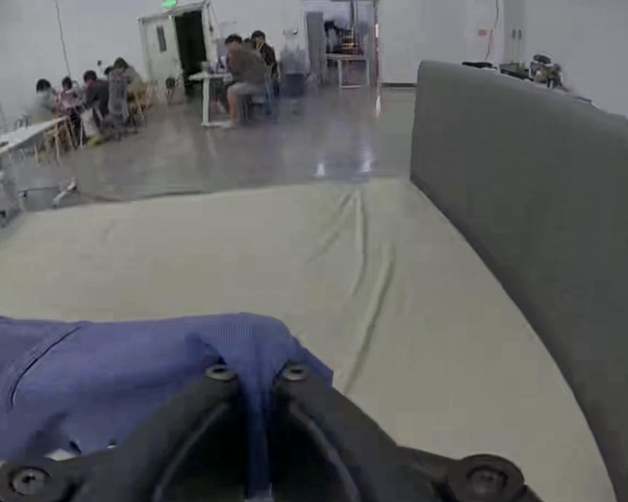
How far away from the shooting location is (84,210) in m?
1.155

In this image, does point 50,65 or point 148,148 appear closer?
point 148,148

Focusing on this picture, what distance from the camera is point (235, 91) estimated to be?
3518 mm

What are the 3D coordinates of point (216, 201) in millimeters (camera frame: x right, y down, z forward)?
(-382, -193, 1187)

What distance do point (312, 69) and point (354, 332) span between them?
6831 mm

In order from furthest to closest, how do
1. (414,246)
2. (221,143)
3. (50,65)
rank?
(50,65) → (221,143) → (414,246)

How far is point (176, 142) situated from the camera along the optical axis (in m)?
3.507

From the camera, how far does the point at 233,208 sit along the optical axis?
1142mm

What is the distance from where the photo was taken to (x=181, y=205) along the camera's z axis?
1172 millimetres

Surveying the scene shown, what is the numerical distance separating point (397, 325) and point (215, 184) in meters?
2.154

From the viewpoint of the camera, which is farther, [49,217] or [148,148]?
[148,148]

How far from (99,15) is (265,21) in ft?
12.229

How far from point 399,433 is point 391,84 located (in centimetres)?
751.7

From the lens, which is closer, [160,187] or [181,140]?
[160,187]

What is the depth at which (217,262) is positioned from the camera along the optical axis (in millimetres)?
891

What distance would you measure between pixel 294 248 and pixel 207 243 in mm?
283

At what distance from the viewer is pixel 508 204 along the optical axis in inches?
28.76

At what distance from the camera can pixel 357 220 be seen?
1.075 metres

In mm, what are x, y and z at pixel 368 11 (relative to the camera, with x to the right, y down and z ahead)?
(1447, -5119, 5505)

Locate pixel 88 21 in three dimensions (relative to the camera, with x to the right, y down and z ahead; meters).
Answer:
(-4.690, -4.971, 4.258)

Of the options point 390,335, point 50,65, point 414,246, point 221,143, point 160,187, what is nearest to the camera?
point 390,335

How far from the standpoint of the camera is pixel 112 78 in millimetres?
3284

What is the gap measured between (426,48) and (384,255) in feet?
24.333
